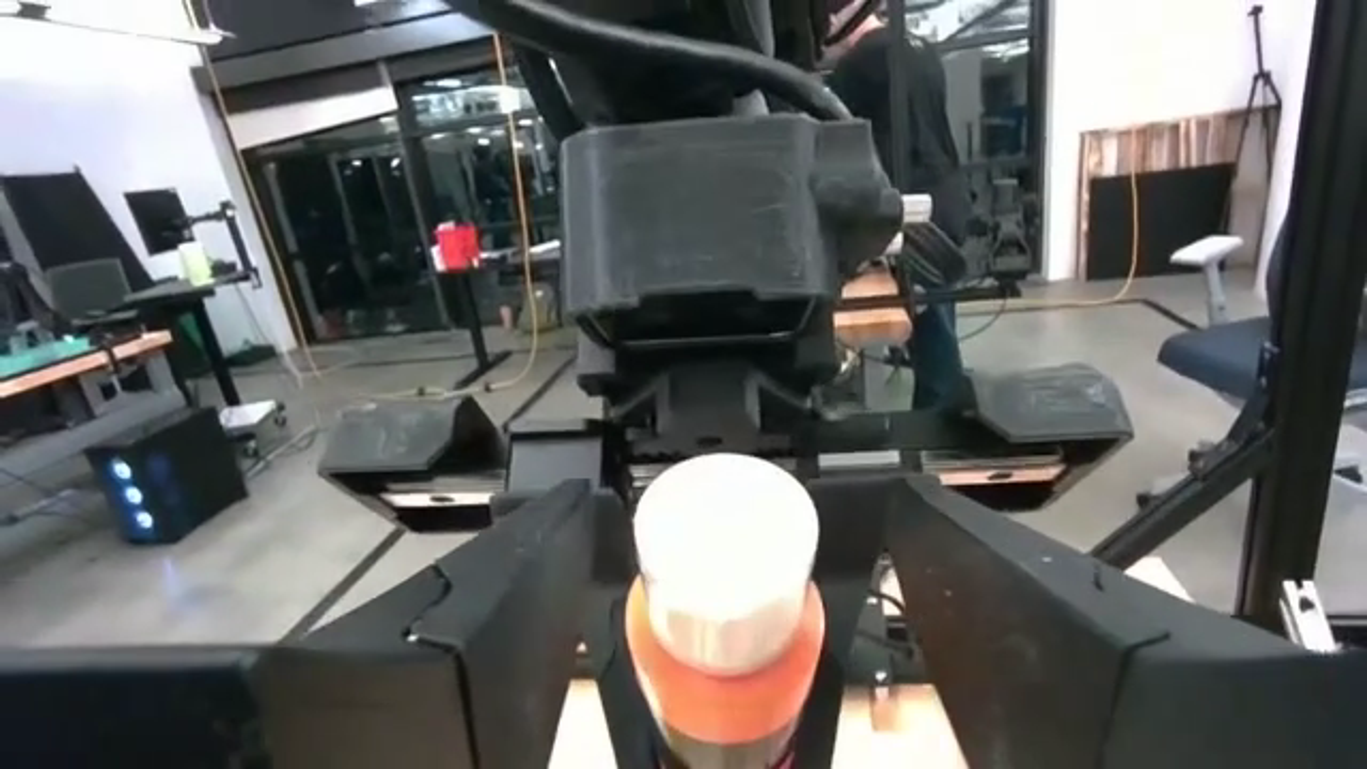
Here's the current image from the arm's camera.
Question: Where along the depth axis is the white cap @ (x=729, y=532), counting from the camera (centimeters)? No need to be exact.
Answer: Roughly 10 centimeters.

Question: Width across the white cap @ (x=729, y=532), please. Answer in centimeters. No need to be exact.
Answer: Roughly 2 centimeters.

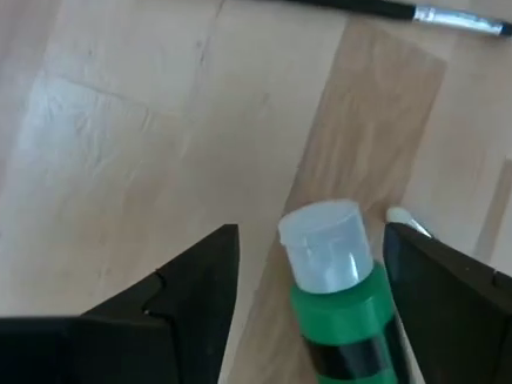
Question: Where along the depth axis is the white cap, counting from the camera (centimeters)? No need to be exact.
Answer: Roughly 11 centimeters.

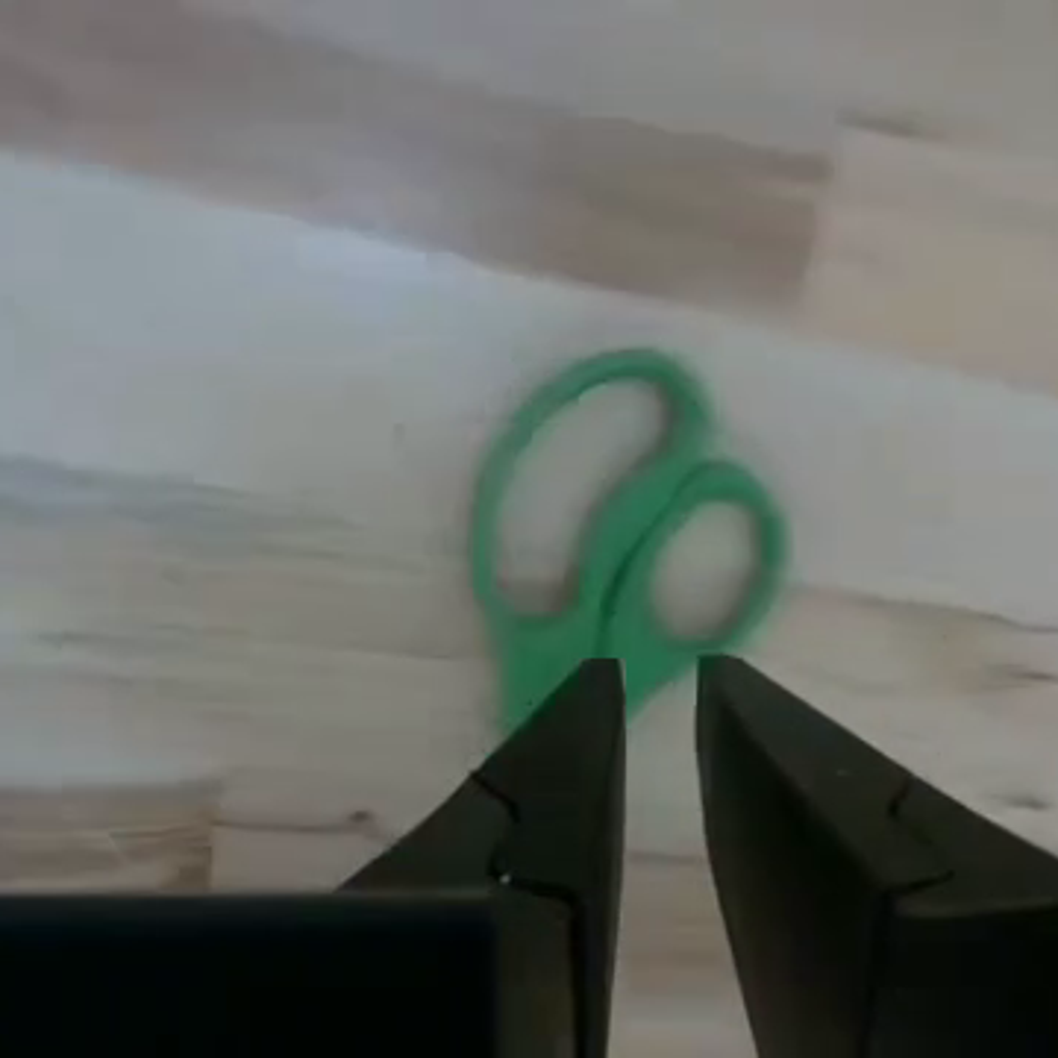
Question: Where along the depth axis is the scissors @ (x=609, y=627), counting from the camera (centimeters)? No need to be exact.
Answer: Roughly 16 centimeters.

